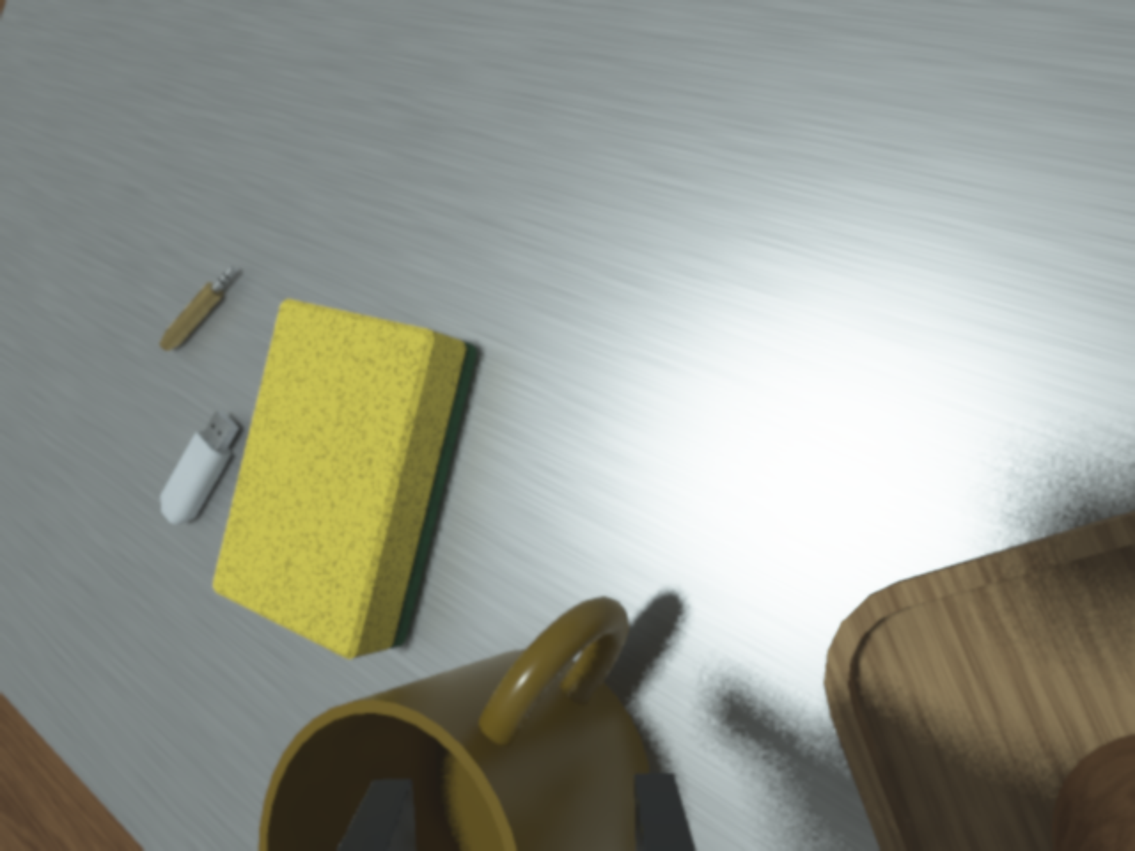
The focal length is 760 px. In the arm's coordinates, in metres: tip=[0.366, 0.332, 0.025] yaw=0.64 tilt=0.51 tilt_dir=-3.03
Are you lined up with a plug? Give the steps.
Plug: at (195, 311)
Spot straight below the gripper: (726, 677)
Error right in the picture: about -0.227 m
Error up in the picture: about 0.143 m
Picture right, in the arm's axes = (cos(yaw), sin(yaw)) = (cos(0.64), sin(0.64)) = (0.802, 0.597)
Picture up, in the arm's axes = (-sin(yaw), cos(yaw)) = (-0.597, 0.802)
Move = error right * picture right + error up * picture up = -0.227 * (0.802, 0.597) + 0.143 * (-0.597, 0.802) = (-0.267, -0.021) m
New position = tip + move = (0.366, 0.332) + (-0.267, -0.021) = (0.099, 0.311) m
Distance to move = sqrt((-0.267)^2 + (-0.021)^2) = 0.268 m
Lined up (within 0.02 m)? 0.268 >= 0.02, so no
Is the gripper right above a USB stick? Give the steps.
USB stick: at (197, 470)
Spot straight below the gripper: (726, 677)
Error right in the picture: about -0.218 m
Error up in the picture: about 0.072 m
Picture right, in the arm's axes = (cos(yaw), sin(yaw)) = (cos(0.64), sin(0.64)) = (0.802, 0.597)
Picture up, in the arm's axes = (-sin(yaw), cos(yaw)) = (-0.597, 0.802)
Move = error right * picture right + error up * picture up = -0.218 * (0.802, 0.597) + 0.072 * (-0.597, 0.802) = (-0.218, -0.072) m
New position = tip + move = (0.366, 0.332) + (-0.218, -0.072) = (0.148, 0.260) m
Distance to move = sqrt((-0.218)^2 + (-0.072)^2) = 0.230 m
Lined up (within 0.02 m)? 0.230 >= 0.02, so no
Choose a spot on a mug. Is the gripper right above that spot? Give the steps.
Mug: at (520, 773)
Spot straight below the gripper: (726, 677)
Error right in the picture: about -0.032 m
Error up in the picture: about -0.011 m
Picture right, in the arm's axes = (cos(yaw), sin(yaw)) = (cos(0.64), sin(0.64)) = (0.802, 0.597)
Picture up, in the arm's axes = (-sin(yaw), cos(yaw)) = (-0.597, 0.802)
Move = error right * picture right + error up * picture up = -0.032 * (0.802, 0.597) + (-0.011) * (-0.597, 0.802) = (-0.019, -0.028) m
New position = tip + move = (0.366, 0.332) + (-0.019, -0.028) = (0.347, 0.304) m
Distance to move = sqrt((-0.019)^2 + (-0.028)^2) = 0.034 m
Lined up (within 0.02 m)? 0.034 >= 0.02, so no
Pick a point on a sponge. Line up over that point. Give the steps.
Sponge: at (343, 476)
Spot straight below the gripper: (726, 677)
Error right in the picture: about -0.122 m
Error up in the picture: about 0.064 m
Picture right, in the arm's axes = (cos(yaw), sin(yaw)) = (cos(0.64), sin(0.64)) = (0.802, 0.597)
Picture up, in the arm's axes = (-sin(yaw), cos(yaw)) = (-0.597, 0.802)
Move = error right * picture right + error up * picture up = -0.122 * (0.802, 0.597) + 0.064 * (-0.597, 0.802) = (-0.136, -0.022) m
New position = tip + move = (0.366, 0.332) + (-0.136, -0.022) = (0.230, 0.310) m
Distance to move = sqrt((-0.136)^2 + (-0.022)^2) = 0.138 m
Lined up before moving (within 0.02 m)? 0.138 >= 0.02, so no
